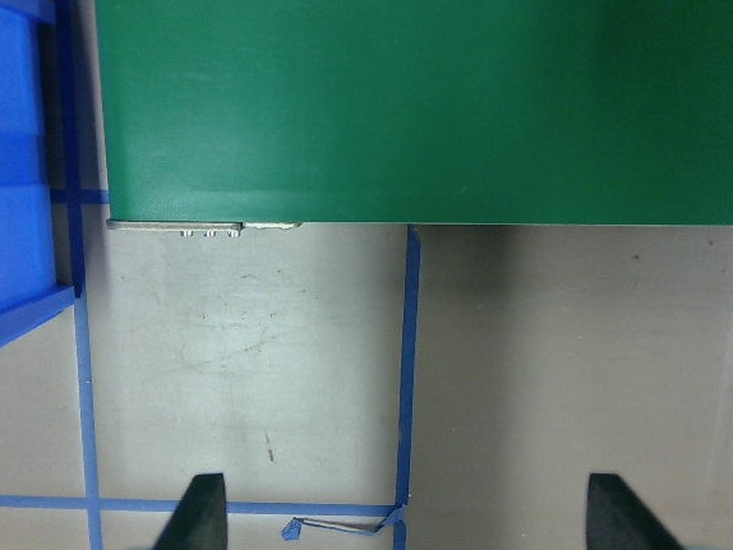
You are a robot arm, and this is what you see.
Is the point at (x=634, y=466) less than 1 meter away from where the picture was taken? (yes/no)
Yes
how far the point at (x=276, y=322) from the point at (x=600, y=29)
In meters, please.
I get 0.282 meters.
How far away from the viewer does the point at (x=484, y=197) sit? In meters, please.
That's 0.346 meters.
Q: distance between the point at (x=396, y=537) and the point at (x=347, y=364)? In meters, please.
My estimate is 0.148 meters.
Is the point at (x=347, y=364) more in the foreground than the point at (x=600, y=29)? (yes/no)
No
From where this photo was taken, how far away is the point at (x=396, y=537)? In meters, please.
0.468 meters or so.
What's the z-distance of the point at (x=276, y=322) from the camera? In meters, please.
It's 0.435 meters away.
Find the distance between the point at (x=194, y=41) and the camera. In meters, please.
About 0.329 meters from the camera.
